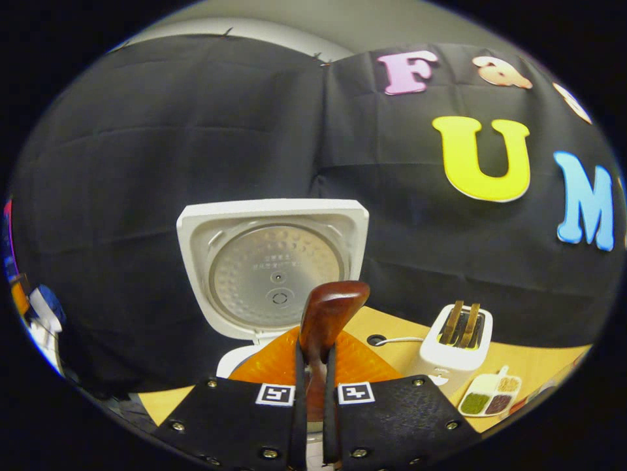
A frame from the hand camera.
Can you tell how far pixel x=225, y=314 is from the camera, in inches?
11.0 in.
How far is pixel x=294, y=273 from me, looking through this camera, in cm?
29.9 cm.
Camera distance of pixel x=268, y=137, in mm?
822 mm.
